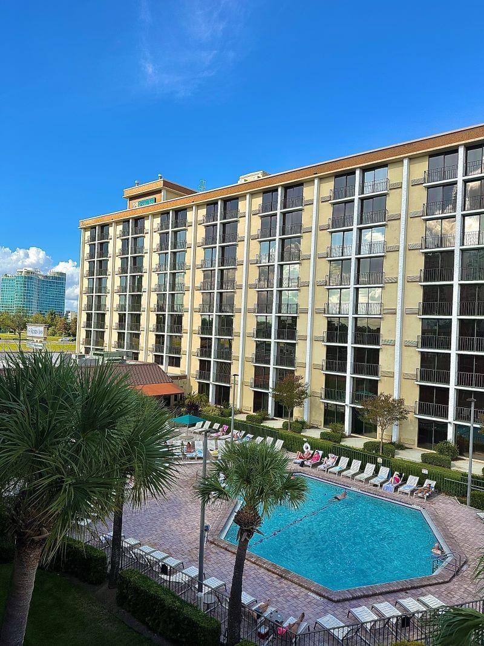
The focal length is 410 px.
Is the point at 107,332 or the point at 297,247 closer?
the point at 297,247

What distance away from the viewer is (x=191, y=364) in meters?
45.0

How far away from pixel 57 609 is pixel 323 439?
73.0 ft

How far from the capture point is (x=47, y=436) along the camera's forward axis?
26.3ft

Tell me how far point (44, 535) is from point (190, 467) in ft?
60.4

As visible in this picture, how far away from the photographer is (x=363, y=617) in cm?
1209

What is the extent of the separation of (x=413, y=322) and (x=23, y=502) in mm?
28183

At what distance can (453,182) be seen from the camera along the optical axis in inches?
1145

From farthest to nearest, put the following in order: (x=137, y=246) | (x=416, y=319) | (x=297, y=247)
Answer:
(x=137, y=246), (x=297, y=247), (x=416, y=319)

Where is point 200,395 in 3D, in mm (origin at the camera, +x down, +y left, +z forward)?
(7383, 4214, 41844)

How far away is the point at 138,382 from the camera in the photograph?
125ft

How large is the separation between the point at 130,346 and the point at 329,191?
30.4m

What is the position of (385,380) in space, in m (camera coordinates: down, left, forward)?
(4.39, -10.97, 31.42)

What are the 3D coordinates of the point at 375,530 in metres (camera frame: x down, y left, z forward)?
(9.69, -6.23, 19.22)

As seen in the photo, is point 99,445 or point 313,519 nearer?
point 99,445

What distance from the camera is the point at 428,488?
2275 centimetres

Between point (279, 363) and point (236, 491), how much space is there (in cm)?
2677

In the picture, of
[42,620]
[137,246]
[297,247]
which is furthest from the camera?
[137,246]

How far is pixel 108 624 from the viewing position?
1158cm

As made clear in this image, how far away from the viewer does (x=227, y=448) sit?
1260 cm

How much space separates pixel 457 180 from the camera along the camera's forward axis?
28.8 m

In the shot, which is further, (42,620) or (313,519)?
(313,519)

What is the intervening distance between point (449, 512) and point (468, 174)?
72.3 feet
